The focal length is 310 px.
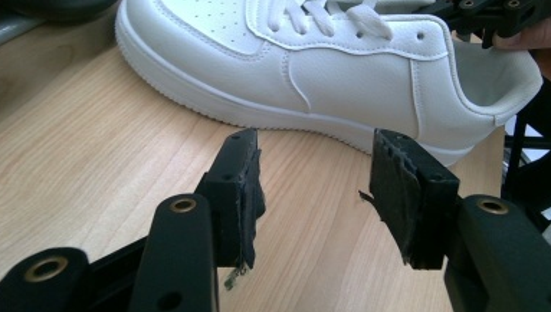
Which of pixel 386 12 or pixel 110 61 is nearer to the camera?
pixel 386 12

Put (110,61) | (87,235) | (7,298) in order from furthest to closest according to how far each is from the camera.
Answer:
(110,61) > (87,235) > (7,298)

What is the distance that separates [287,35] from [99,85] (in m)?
0.13

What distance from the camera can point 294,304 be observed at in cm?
18.2

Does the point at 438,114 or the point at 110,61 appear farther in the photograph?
the point at 110,61

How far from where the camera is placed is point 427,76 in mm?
176

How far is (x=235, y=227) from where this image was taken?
0.259 ft

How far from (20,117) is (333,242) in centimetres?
20.1

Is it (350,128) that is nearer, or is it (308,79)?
(308,79)

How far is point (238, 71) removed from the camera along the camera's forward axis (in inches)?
7.23

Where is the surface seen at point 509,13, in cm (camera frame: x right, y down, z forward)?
(13.1, -8.0, 16.8)

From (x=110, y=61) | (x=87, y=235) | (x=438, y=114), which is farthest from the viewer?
(x=110, y=61)

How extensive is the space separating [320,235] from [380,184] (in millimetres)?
113

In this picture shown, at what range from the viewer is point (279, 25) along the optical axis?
176 millimetres

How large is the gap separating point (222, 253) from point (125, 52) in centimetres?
17.2

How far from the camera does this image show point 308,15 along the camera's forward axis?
18.1cm

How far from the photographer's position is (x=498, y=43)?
7.85 inches

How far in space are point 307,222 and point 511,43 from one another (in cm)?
17.8

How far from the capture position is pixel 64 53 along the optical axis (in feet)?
0.68

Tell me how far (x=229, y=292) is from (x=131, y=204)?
73mm

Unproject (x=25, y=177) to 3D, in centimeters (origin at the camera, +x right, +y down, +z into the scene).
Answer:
(-13.1, 1.1, 16.6)

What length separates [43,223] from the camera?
0.16 m

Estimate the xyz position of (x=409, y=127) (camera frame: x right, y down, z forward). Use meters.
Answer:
(0.086, -0.019, 0.198)
